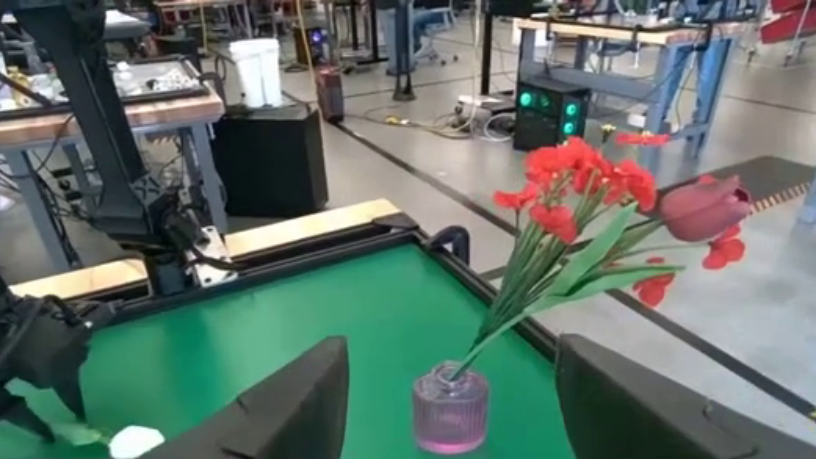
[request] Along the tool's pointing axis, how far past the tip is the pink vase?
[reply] Roughly 0.281 m
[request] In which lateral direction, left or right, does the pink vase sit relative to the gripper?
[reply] Right
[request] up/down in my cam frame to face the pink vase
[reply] Down
